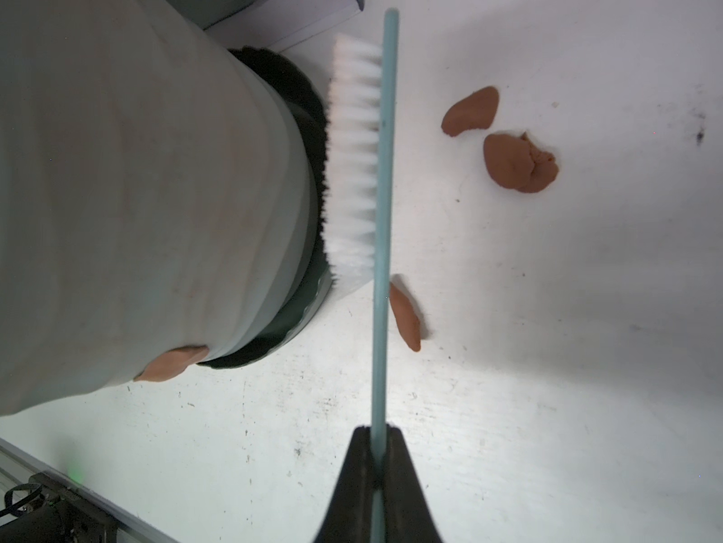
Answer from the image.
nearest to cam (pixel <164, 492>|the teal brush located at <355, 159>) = teal brush located at <355, 159>
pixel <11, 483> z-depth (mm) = 436
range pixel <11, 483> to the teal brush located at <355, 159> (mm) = 670
